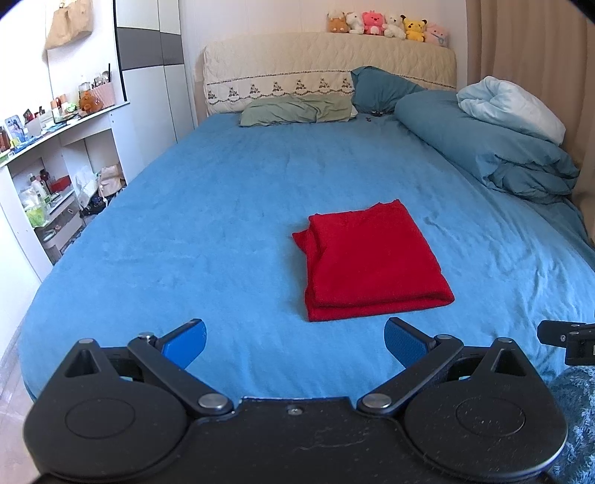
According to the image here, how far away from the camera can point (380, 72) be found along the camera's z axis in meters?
1.42

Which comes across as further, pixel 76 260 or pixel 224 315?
pixel 76 260

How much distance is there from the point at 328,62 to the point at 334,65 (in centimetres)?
4.1

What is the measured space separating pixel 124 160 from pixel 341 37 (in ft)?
5.01

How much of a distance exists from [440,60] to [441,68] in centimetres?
6.5

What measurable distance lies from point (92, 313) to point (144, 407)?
1.531 ft

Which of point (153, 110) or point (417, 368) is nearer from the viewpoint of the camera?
point (417, 368)

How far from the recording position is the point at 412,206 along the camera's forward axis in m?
0.61

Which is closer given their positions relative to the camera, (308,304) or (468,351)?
(468,351)

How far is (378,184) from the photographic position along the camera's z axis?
2.355 ft

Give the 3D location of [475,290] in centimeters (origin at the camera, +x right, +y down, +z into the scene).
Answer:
(30.7, 5.4, 39.7)

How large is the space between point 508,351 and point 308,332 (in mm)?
301

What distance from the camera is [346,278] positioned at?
42.6 cm

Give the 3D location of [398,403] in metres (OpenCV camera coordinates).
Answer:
(0.026, 0.036, 0.059)

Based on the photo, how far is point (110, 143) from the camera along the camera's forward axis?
3.218 ft

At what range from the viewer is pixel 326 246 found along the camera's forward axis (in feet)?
1.59

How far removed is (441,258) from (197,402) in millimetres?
504

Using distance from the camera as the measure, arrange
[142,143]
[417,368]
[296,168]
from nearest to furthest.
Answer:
1. [417,368]
2. [296,168]
3. [142,143]

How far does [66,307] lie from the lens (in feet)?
1.29

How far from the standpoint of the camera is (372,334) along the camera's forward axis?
1.155 feet

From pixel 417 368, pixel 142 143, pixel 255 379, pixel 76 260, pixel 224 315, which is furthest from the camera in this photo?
pixel 142 143

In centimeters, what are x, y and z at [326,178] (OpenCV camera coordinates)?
(8.8, -22.5, 75.0)

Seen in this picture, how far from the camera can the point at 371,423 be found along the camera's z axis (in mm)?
54
